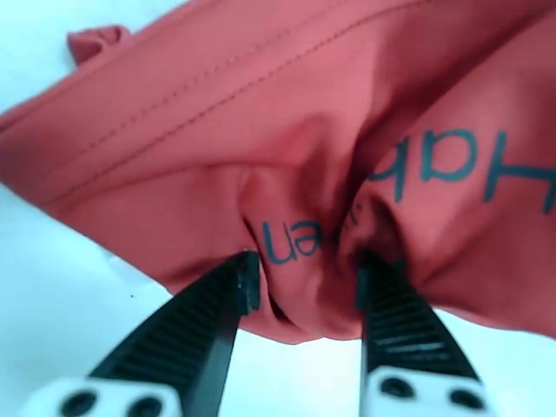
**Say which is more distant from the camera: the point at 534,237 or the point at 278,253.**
Measured from the camera, the farther of the point at 534,237 and the point at 278,253 is the point at 278,253.

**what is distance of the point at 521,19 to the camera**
Measured from the camera, the point at 521,19 is 108 millimetres away.

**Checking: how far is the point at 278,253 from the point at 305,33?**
Going straight from the point at 278,253 to the point at 305,33 covers 72 millimetres.

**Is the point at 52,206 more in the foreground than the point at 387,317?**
no

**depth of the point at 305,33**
The point at 305,33 has a depth from the camera of 113 millimetres.

